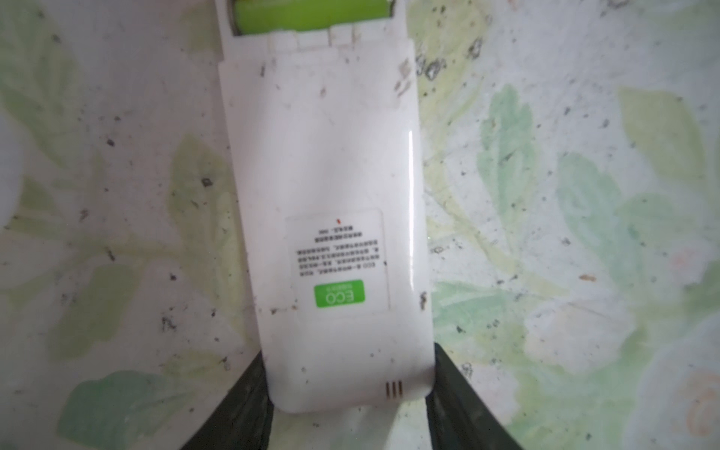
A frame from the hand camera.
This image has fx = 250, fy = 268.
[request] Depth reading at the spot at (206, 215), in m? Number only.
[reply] 0.089
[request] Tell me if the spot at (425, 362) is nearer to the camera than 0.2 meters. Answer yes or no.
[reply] yes
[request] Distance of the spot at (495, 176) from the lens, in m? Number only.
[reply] 0.090
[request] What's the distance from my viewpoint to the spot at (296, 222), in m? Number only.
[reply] 0.076
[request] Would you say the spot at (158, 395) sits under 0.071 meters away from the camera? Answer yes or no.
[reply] no
